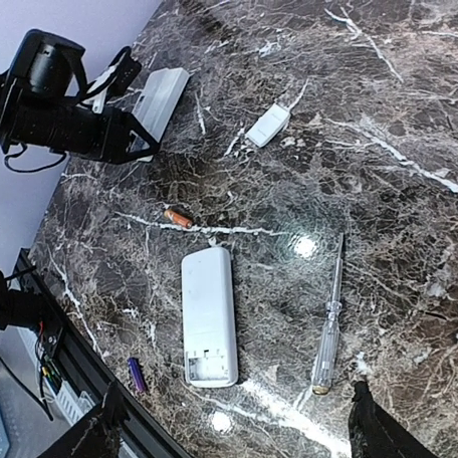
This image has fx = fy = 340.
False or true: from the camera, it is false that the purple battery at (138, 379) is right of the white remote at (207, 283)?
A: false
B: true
B

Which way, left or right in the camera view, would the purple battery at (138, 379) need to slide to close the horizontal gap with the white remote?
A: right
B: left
A

